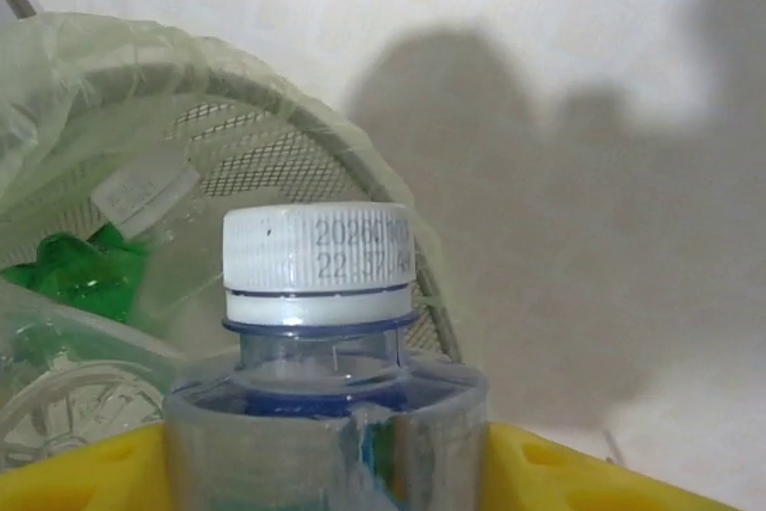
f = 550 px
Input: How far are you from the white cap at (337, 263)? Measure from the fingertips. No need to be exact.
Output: 4 centimeters
